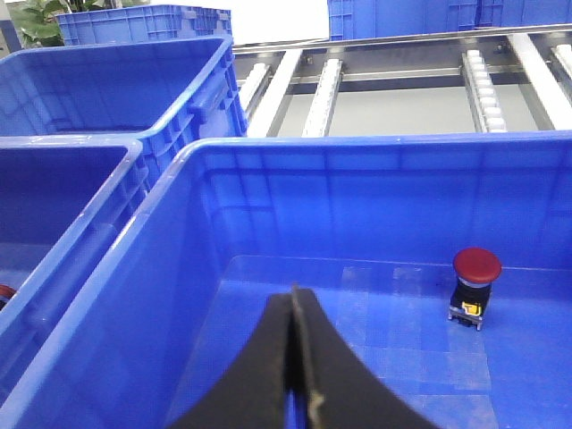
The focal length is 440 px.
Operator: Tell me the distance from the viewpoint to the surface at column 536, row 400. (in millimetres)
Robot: 367 millimetres
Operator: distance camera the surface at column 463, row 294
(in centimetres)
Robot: 40.4 centimetres
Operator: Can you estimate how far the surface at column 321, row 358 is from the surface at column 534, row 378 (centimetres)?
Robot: 38.6 centimetres
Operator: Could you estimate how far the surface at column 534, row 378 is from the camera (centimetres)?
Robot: 38.1 centimetres
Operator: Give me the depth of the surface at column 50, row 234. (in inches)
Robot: 23.2 inches
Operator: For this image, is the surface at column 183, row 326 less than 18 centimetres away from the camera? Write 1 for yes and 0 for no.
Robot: 0
